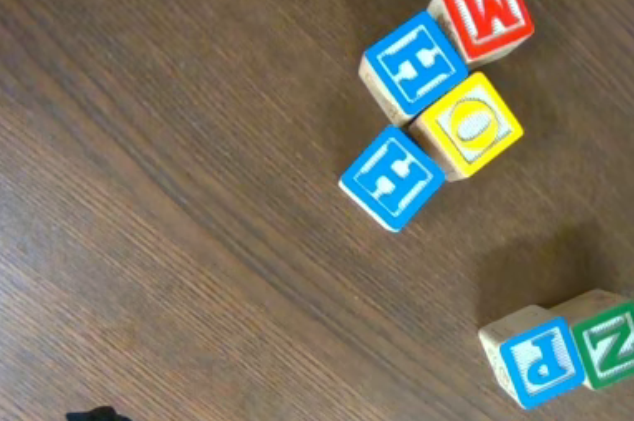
(1) Tell me how wide the blue block near (540, 353) is. A rough figure will do.
Solution: roughly 3 centimeters
(2) Width of the blue-faced cube near (392, 178) greater than 2 centimeters? Reply YES or NO.
Solution: YES
